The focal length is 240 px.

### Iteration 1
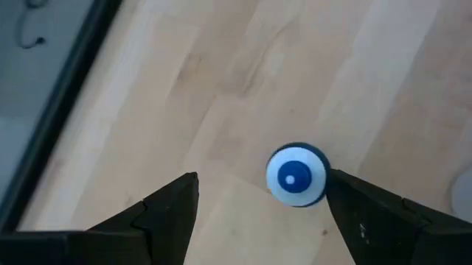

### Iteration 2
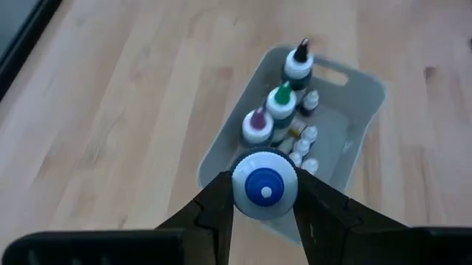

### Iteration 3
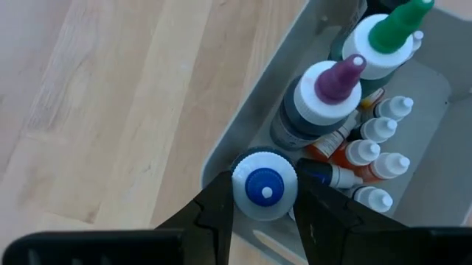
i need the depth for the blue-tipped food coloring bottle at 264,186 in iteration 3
9.0 cm
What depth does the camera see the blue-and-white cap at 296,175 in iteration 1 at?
10.5 cm
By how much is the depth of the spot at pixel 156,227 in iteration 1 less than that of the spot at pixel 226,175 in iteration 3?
3.4 cm
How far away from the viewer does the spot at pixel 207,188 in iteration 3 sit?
8.4 cm
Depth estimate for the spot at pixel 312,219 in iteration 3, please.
8.0 cm
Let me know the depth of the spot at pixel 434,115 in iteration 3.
19.6 cm
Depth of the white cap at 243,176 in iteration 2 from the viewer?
9.3 cm
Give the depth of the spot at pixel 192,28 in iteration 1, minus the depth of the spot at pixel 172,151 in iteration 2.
-7.7 cm
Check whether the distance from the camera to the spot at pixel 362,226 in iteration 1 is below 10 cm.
Yes
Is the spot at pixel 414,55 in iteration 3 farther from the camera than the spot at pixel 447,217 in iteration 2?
No
